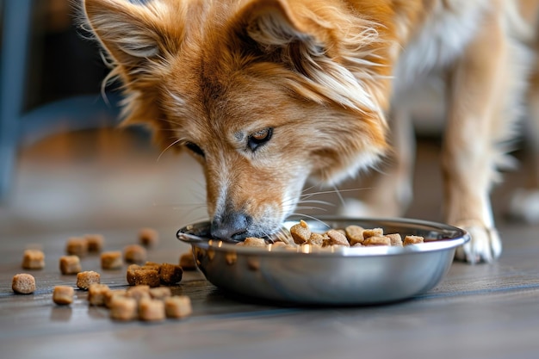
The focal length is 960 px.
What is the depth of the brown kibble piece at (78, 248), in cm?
86.5
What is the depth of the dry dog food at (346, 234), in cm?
68.1
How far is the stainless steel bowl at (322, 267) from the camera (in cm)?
61.7
